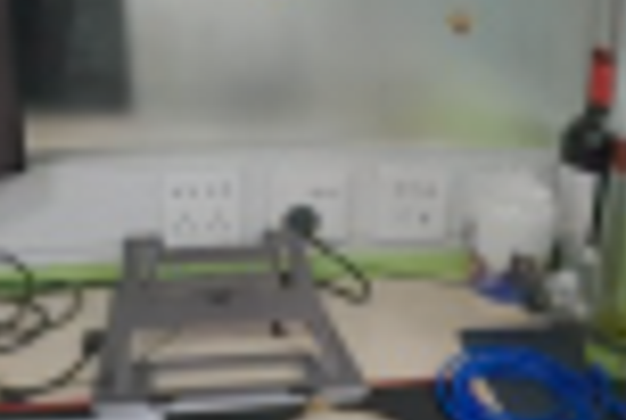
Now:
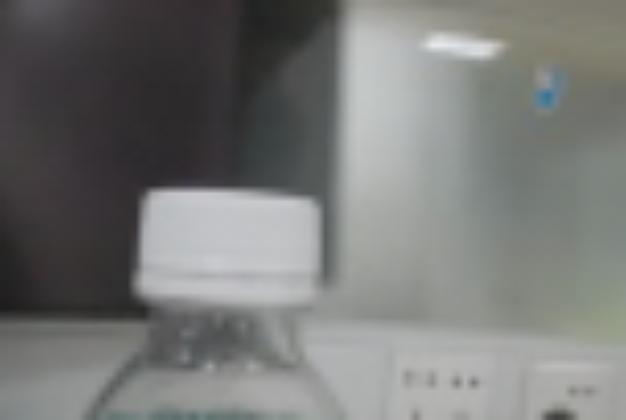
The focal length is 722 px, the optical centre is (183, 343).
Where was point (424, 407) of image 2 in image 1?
[190, 211]
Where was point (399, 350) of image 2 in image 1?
[167, 171]
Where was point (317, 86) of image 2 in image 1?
out of view
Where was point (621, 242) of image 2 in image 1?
[362, 69]
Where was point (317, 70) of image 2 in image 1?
out of view
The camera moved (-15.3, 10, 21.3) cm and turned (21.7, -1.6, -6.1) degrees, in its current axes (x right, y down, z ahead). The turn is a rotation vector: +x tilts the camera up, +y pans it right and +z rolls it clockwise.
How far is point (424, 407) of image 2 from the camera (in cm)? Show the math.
Same point in image 1: (190, 211)
Lens distortion: too large to triangulate
Estimated depth ≈ 52.5 cm
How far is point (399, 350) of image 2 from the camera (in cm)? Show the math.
Same point in image 1: (167, 171)
Lens distortion: too large to triangulate
Estimated depth ≈ 52.4 cm
